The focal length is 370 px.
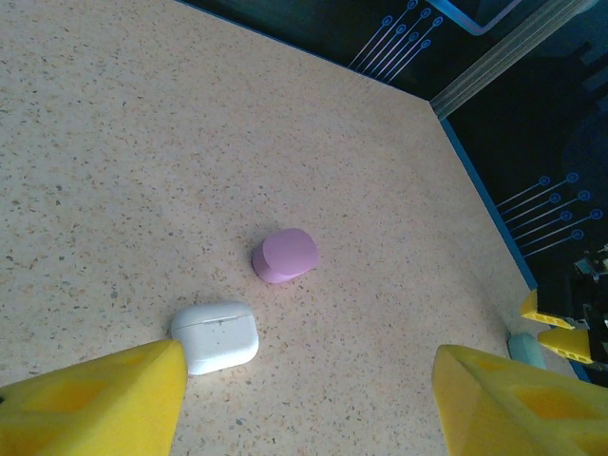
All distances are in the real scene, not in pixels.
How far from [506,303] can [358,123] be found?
0.35 m

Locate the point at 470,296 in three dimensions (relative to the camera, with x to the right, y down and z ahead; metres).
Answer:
(0.226, 0.094, 0.499)

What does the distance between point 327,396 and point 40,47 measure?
0.36m

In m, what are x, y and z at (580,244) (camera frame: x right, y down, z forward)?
(0.476, 0.029, 0.629)

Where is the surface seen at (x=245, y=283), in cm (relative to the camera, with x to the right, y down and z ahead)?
(-4.7, 4.6, 30.1)

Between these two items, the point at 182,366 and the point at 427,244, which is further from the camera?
the point at 427,244

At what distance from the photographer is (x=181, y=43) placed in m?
0.40

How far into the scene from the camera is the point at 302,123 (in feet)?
1.51

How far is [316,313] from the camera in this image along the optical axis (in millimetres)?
330

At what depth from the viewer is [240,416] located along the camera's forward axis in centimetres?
25.0

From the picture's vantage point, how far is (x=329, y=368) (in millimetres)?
310

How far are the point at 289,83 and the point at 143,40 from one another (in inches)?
7.28

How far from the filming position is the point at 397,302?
40.3 centimetres

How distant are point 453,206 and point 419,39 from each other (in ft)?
0.99

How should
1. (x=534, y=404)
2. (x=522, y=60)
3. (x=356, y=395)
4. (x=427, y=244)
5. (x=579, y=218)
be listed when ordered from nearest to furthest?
1. (x=534, y=404)
2. (x=356, y=395)
3. (x=427, y=244)
4. (x=579, y=218)
5. (x=522, y=60)

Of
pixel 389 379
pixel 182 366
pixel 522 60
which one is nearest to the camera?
pixel 182 366

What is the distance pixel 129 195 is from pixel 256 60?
27.7 cm

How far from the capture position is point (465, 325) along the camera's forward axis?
460 mm

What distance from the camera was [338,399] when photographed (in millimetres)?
301

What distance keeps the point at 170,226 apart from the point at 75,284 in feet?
0.26

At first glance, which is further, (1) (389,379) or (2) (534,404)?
(1) (389,379)

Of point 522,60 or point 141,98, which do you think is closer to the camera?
point 141,98

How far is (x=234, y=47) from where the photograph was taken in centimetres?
45.3
